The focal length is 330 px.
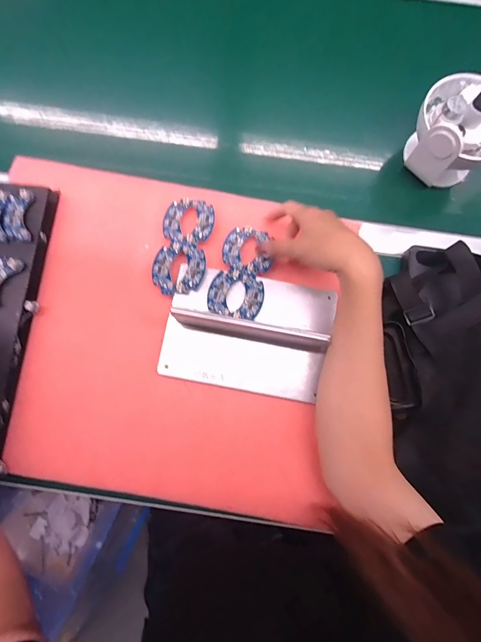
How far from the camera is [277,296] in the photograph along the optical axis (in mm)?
424

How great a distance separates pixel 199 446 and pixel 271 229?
0.285 m

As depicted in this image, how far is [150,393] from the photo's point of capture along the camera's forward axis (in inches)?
16.28

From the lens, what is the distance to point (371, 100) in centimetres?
87.1

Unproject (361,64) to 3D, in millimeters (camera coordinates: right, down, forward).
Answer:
(286, -606, 787)

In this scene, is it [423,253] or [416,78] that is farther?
[416,78]

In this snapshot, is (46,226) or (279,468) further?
(46,226)

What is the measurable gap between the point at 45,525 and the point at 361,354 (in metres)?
1.142

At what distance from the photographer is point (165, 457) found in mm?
399

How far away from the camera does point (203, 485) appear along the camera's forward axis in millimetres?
392

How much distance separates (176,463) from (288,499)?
13.6cm

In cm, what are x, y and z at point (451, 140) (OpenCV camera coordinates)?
(24.3, -20.8, 38.4)

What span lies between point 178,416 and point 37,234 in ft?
0.935

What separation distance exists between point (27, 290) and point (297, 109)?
0.981 m

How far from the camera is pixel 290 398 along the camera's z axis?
39.5 centimetres

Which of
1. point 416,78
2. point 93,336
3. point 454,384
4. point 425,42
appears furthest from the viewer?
point 416,78

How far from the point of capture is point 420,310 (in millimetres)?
383

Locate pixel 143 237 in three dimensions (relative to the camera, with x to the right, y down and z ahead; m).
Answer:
(-0.126, -0.109, 0.434)

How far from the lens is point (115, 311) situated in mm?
421

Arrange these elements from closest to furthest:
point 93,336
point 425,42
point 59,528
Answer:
1. point 93,336
2. point 425,42
3. point 59,528

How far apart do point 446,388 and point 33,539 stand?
119.8 cm

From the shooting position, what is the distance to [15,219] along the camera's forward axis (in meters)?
0.408
